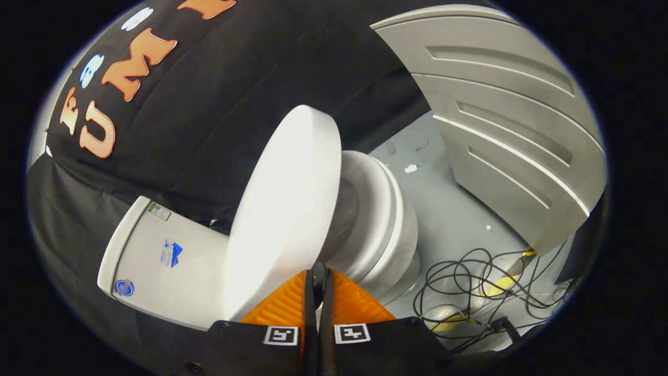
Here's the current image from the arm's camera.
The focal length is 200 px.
[INFO] the grey floor at [446, 209] depth value (m): 0.564
[INFO] nearest to cam (pixel [186, 278]|pixel [239, 141]): pixel [186, 278]
[INFO] viewer distance to the tank at [164, 258] (m): 0.330
[INFO] estimated 3D distance, the tank at [164, 258] to the grey floor at [446, 209] (m): 0.842
